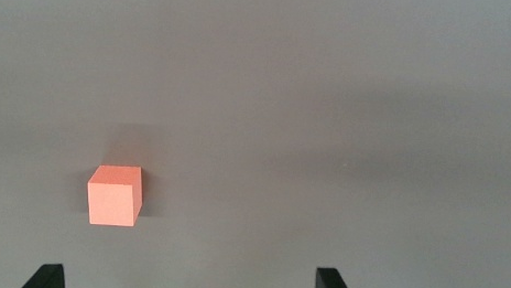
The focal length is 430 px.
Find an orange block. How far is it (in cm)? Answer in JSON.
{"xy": [115, 194], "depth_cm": 57.0}
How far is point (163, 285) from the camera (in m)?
0.68
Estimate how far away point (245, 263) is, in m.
0.67
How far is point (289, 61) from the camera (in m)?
0.57
